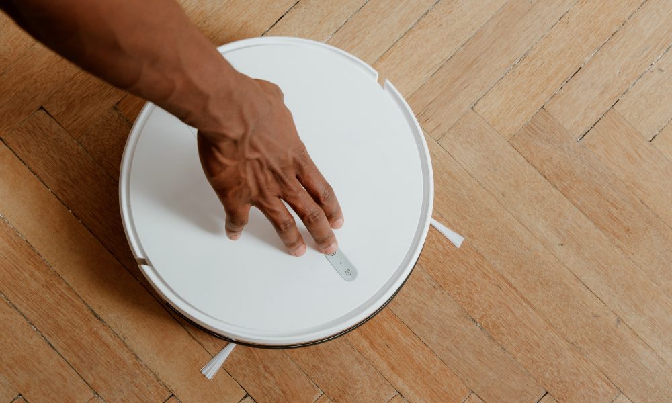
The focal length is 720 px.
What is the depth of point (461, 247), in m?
0.934
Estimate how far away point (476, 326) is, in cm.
92.4
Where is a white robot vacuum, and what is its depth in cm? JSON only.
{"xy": [259, 260], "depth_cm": 80.3}
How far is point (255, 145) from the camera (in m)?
0.687
